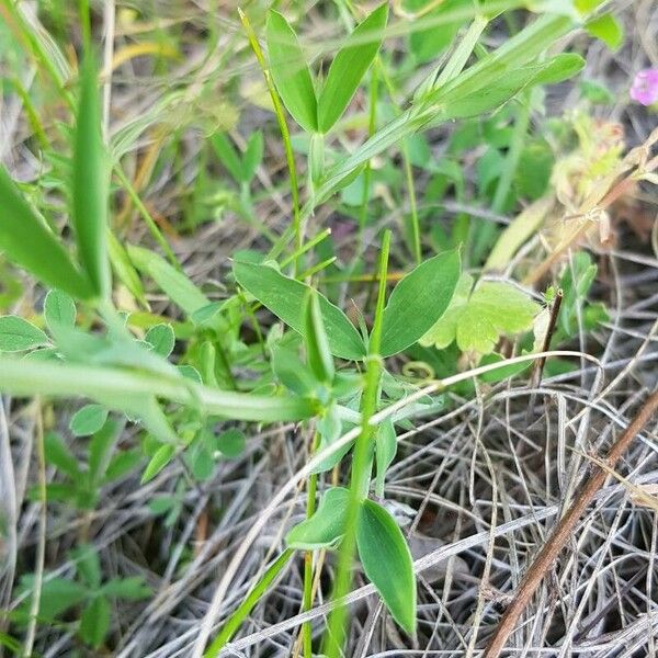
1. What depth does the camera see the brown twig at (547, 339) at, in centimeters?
Roughly 28 centimeters.
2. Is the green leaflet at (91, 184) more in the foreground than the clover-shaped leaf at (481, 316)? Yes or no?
yes
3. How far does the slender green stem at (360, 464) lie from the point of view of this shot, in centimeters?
Maybe 22 centimeters.
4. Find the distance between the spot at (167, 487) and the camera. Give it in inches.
Roughly 13 inches.
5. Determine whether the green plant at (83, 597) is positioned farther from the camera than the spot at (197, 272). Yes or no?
no
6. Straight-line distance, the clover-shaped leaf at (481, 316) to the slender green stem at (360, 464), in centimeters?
They're about 7 centimeters apart.
